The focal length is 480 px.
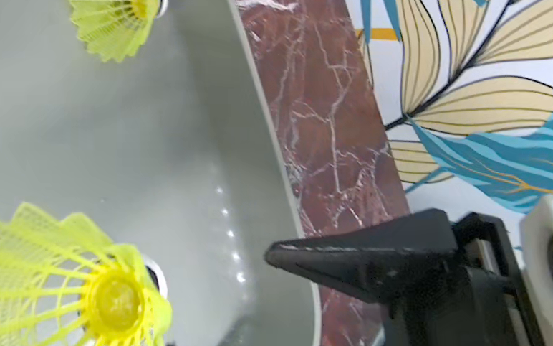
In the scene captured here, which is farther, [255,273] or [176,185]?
[255,273]

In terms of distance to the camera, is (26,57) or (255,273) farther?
(255,273)

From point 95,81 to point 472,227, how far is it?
0.238m

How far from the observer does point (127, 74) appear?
34.5cm

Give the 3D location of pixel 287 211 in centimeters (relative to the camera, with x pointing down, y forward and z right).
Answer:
(2.6, 40.2, 0.4)

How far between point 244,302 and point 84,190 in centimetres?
17.9

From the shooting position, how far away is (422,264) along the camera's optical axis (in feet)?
0.814

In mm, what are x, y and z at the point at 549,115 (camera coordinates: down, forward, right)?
(-73, 672, 315)

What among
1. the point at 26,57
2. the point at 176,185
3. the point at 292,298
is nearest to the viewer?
the point at 26,57

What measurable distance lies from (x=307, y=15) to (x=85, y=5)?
1.072ft

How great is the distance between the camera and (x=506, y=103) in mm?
688

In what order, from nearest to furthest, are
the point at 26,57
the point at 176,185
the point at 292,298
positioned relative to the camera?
the point at 26,57 → the point at 176,185 → the point at 292,298

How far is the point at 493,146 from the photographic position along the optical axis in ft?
2.360

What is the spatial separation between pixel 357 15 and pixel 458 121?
191mm

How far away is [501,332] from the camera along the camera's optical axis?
22.7 centimetres

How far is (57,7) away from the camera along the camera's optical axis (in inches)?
11.67

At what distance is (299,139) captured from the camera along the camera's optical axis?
0.539 metres

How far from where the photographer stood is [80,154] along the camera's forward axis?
0.308 metres

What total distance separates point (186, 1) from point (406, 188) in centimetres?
52.8

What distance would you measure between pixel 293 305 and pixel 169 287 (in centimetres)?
10.6

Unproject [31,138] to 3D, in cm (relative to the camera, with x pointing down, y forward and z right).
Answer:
(-1.9, 27.8, -15.4)

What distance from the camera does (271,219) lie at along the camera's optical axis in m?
0.411
